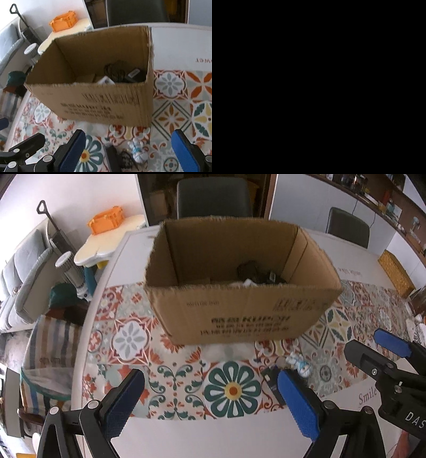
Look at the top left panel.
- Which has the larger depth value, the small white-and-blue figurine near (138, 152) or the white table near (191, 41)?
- I think the white table.
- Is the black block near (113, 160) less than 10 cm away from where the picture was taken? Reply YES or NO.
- NO
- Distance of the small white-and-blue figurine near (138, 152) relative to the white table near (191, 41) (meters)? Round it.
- Estimated: 0.42 m.
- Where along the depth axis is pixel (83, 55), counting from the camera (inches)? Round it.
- 13 in from the camera.
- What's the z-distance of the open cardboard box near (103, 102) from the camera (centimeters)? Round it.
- Close to 21 cm.
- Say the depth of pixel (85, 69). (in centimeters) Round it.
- The depth is 38 cm.
